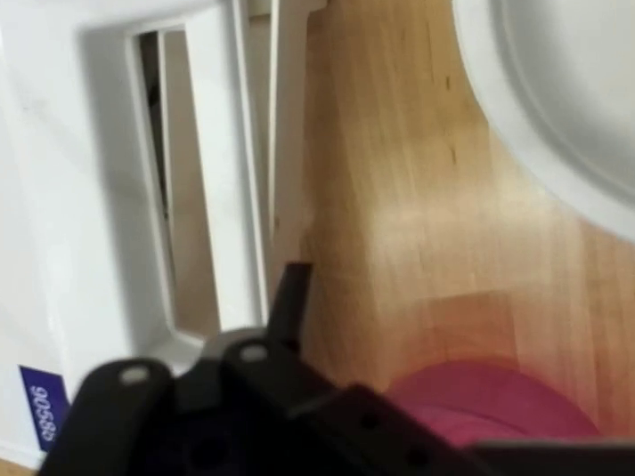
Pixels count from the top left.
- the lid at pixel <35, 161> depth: 21.3 centimetres
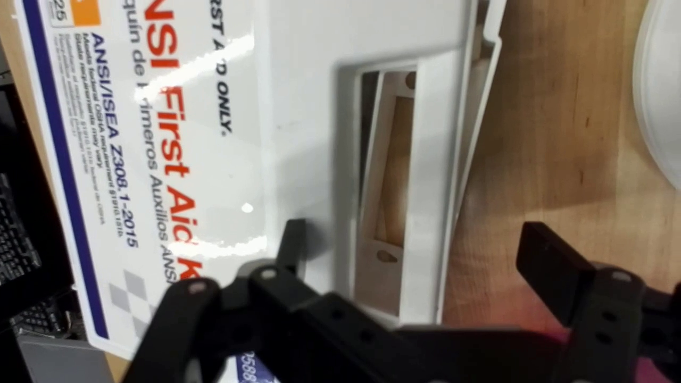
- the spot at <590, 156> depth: 17.1 centimetres
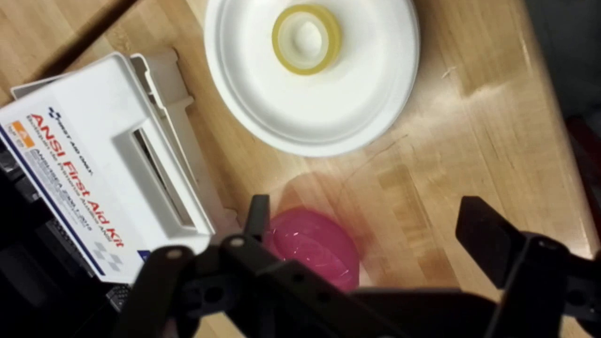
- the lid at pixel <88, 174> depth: 32.6 centimetres
